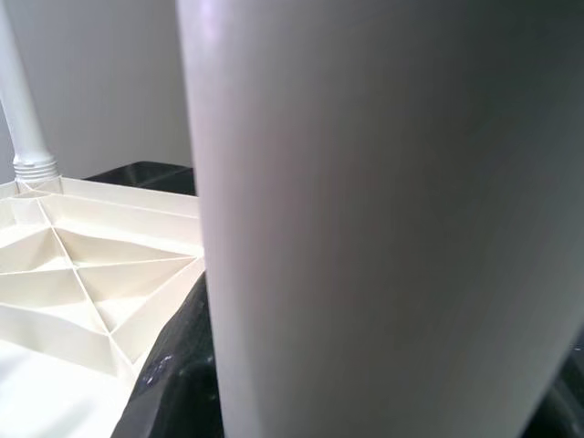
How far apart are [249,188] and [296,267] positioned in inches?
0.50

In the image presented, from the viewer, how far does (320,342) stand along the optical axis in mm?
54

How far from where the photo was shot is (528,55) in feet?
0.131

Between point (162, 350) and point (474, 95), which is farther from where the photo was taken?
point (162, 350)

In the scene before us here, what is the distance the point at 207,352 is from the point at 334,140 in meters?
0.042

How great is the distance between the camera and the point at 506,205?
45mm

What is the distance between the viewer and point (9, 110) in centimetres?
45.6

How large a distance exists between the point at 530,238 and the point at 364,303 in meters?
0.023

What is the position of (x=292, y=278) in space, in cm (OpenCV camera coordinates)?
(0.0, 0.9, 5.2)

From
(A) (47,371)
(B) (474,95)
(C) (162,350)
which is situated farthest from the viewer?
(A) (47,371)

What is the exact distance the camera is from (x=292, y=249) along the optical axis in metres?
0.050

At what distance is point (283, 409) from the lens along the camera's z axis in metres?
0.060

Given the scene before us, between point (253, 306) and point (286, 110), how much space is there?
2.9 centimetres

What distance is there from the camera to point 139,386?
2.35 inches

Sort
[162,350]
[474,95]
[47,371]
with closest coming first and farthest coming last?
[474,95] < [162,350] < [47,371]

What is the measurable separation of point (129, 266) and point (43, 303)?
0.057 metres

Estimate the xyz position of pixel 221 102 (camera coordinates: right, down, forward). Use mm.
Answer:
(-9, -15, 48)

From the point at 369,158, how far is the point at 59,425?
0.672 ft

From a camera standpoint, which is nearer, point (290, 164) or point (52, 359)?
point (290, 164)

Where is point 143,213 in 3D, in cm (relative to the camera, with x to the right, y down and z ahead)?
(-14.7, -0.2, 36.0)

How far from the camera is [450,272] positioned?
0.049 meters

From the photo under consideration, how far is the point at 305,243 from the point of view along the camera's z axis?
4.9 cm

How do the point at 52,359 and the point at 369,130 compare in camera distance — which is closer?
the point at 369,130
